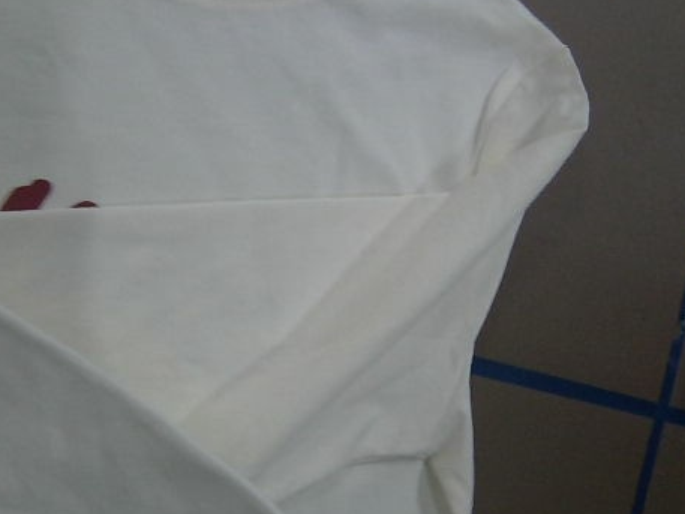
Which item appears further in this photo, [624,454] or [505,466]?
[624,454]

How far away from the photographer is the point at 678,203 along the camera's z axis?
436 mm

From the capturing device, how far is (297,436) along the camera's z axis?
0.286 m

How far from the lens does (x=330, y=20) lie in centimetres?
32.2

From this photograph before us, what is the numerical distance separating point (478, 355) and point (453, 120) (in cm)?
12.2

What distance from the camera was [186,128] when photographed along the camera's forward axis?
29.1 cm

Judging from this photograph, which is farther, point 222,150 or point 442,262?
point 442,262

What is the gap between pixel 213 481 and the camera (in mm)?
223

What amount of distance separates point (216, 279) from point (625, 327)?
0.253 m

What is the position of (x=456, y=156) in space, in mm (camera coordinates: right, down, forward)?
(57, -50, 355)

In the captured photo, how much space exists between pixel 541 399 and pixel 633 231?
0.115 m

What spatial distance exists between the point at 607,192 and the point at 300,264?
199 millimetres

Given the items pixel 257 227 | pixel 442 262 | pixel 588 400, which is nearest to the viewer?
pixel 257 227

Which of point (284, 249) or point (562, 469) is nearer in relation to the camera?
point (284, 249)

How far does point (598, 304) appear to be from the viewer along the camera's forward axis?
16.07 inches

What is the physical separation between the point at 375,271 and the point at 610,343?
17.2cm

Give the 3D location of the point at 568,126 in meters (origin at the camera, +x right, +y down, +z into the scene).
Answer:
(0.120, -0.069, 0.382)

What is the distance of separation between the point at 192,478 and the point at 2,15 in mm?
186

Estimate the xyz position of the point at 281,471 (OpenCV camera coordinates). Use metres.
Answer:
(-0.025, 0.087, 0.281)

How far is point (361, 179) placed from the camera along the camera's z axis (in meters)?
0.331

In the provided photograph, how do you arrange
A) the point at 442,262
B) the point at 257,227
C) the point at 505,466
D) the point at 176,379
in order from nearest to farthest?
the point at 176,379
the point at 257,227
the point at 442,262
the point at 505,466

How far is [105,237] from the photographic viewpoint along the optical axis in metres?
0.276

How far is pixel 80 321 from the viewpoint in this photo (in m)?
0.270
